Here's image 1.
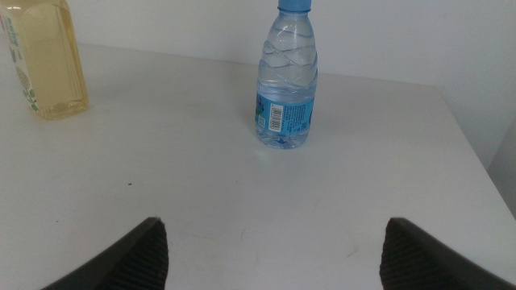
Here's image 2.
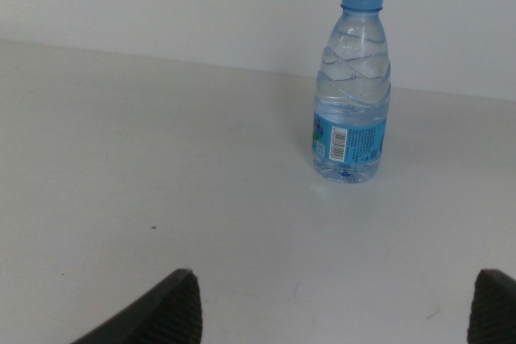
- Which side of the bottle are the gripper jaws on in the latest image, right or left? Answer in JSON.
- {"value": "left"}
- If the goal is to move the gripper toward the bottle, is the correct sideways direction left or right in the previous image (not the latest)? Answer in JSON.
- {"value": "left"}
